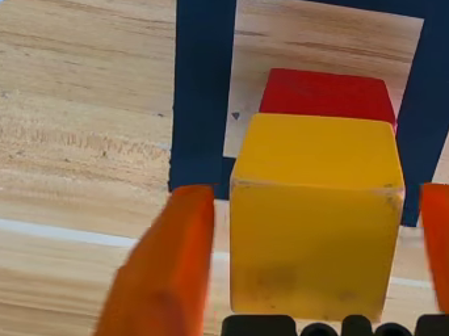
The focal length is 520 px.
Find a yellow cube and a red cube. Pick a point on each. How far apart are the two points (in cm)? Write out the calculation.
Yellow cube: at (317, 183), depth ≈ 11.3 cm
Red cube: at (302, 92), depth ≈ 16.0 cm
Gap in the image plane ≈ 2.7 cm
Depth gap = 16.0 − 11.3 = 4.7 cm
Straight-line distance = √(gap in the image plane² + depth gap²) = √(2.7² + 4.7²) = 5.4 cm
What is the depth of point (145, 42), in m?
0.178
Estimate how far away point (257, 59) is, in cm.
17.9
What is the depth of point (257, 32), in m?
0.174
